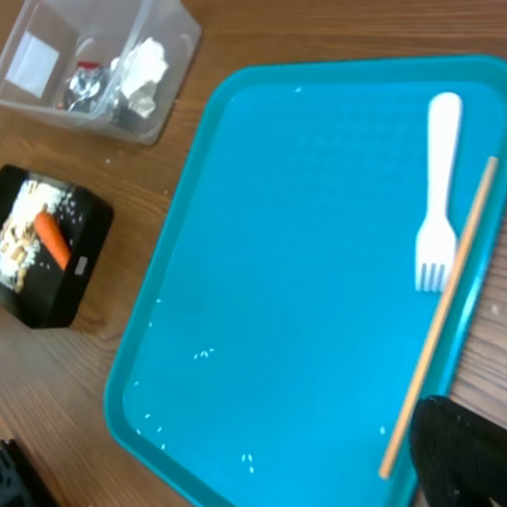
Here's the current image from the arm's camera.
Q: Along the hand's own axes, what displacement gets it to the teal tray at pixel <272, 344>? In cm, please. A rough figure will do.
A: 6 cm to the right, 17 cm down and 26 cm forward
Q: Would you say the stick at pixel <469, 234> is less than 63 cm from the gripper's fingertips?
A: Yes
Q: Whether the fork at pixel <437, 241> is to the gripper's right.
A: Yes
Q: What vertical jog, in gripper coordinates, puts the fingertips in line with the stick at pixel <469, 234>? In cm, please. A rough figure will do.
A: 5 cm down
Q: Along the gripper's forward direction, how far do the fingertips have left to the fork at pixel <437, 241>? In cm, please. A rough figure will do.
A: 23 cm
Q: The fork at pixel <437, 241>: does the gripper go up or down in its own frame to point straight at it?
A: Down
